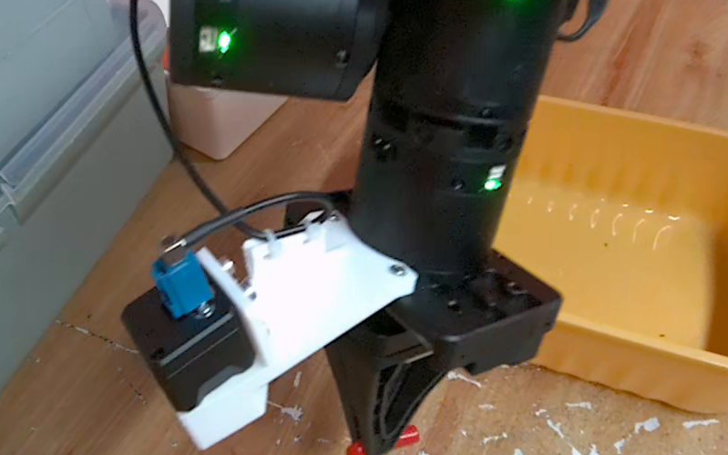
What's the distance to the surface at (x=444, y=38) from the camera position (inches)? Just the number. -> 7.1
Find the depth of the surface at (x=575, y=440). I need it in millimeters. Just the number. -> 342
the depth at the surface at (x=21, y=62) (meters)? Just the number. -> 0.309
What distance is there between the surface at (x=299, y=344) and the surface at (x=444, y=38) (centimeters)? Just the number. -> 9.7
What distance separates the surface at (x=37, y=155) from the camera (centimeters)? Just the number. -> 30.7
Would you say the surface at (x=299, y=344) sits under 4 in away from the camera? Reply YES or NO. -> NO.
